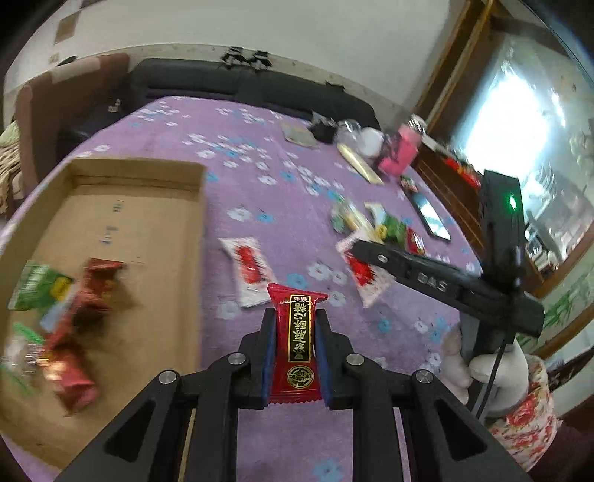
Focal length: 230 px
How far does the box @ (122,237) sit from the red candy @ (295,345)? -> Around 187 mm, point to point.
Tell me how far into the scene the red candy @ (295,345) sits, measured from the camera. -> Looks like 103 mm.
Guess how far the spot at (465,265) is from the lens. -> That's 370 mm.
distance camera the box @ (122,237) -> I'd estimate 172 mm.
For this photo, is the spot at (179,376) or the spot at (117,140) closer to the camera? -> The spot at (179,376), it seems.
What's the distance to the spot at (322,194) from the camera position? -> Estimated at 347 mm.
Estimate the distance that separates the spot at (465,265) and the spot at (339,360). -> I'd say 443 mm.
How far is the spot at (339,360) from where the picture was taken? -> 79 mm.
